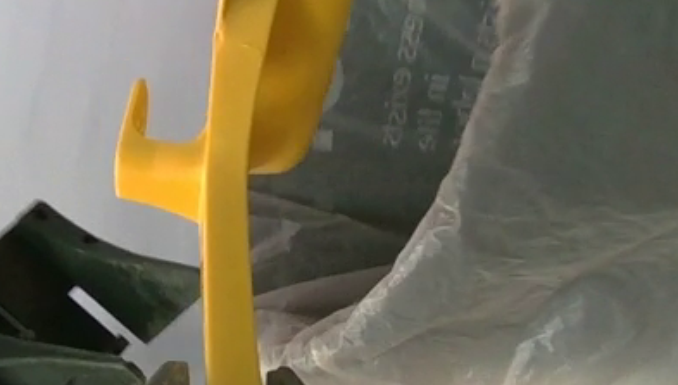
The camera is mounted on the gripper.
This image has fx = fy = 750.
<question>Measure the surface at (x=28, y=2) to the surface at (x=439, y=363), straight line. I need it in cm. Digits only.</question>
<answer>53.0</answer>
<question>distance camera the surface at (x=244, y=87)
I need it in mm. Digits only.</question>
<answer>152</answer>
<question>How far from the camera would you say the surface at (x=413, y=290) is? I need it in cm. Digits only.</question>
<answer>21.4</answer>
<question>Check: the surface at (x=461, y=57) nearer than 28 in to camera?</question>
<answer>yes</answer>
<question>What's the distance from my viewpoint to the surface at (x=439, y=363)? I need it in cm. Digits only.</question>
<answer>25.8</answer>
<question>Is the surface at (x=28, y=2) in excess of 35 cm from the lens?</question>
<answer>yes</answer>
